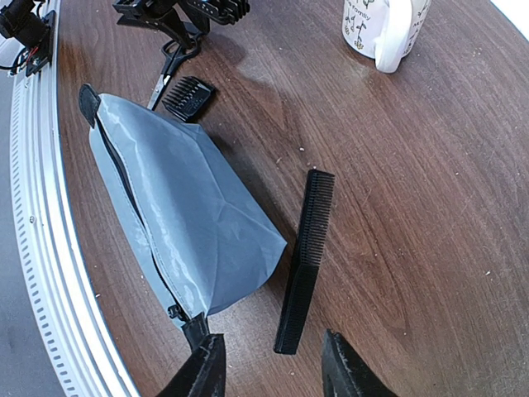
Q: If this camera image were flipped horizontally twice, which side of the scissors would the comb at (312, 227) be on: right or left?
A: Right
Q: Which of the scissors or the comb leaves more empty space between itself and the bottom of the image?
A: The scissors
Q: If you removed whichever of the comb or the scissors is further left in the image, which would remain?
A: The comb
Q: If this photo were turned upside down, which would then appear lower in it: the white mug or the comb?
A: The white mug
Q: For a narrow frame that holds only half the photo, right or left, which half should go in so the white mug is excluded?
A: Left
